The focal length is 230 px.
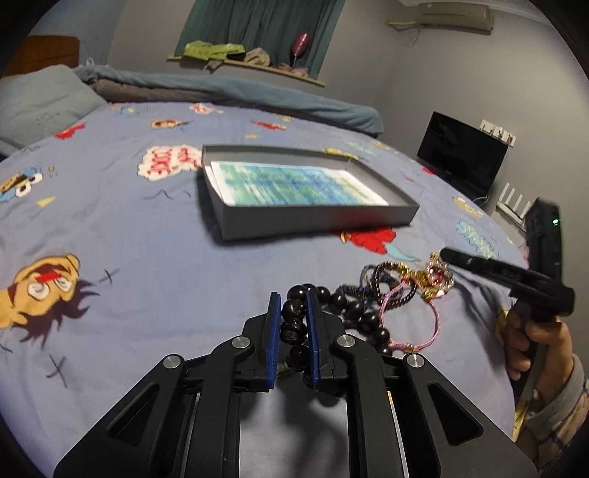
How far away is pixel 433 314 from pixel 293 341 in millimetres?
148

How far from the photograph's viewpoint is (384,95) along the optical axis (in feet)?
6.579

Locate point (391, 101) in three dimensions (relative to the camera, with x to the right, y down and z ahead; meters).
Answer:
(1.038, -1.526, 1.927)

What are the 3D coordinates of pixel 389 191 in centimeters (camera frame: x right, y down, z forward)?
(16.4, -9.1, 36.4)

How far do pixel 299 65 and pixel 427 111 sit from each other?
5.134 ft

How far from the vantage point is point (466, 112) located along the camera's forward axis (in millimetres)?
1204

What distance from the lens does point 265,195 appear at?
11.04 inches

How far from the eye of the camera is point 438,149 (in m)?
1.395

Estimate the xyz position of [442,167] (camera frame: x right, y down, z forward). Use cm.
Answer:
(111.3, -57.3, 138.1)

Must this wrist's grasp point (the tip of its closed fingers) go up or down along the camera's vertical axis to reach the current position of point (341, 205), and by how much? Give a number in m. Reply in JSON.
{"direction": "up", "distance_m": 0.073}

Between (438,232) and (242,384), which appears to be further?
(438,232)

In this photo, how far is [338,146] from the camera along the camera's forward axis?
0.674 meters

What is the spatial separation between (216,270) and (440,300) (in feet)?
0.702

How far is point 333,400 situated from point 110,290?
0.541 ft

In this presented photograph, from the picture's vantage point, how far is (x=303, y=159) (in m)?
0.390

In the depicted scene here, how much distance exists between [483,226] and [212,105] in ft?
3.729

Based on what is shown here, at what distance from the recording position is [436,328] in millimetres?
161

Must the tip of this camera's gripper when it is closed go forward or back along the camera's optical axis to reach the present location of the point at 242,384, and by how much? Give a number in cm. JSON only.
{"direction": "back", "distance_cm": 6.9}

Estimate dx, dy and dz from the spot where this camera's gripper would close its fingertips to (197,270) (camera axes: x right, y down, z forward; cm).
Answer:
(-7.5, -1.4, 3.2)

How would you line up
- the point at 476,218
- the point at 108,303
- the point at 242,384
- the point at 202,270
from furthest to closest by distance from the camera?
1. the point at 476,218
2. the point at 202,270
3. the point at 108,303
4. the point at 242,384

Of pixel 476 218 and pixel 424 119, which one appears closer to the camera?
pixel 476 218

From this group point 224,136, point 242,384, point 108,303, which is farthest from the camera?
point 224,136

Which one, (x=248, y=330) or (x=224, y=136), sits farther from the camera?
(x=224, y=136)

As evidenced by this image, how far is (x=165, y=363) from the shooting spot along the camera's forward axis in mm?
58

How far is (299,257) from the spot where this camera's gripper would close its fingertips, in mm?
77

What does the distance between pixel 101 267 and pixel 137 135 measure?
40.7 cm

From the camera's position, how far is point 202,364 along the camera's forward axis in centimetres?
6.7
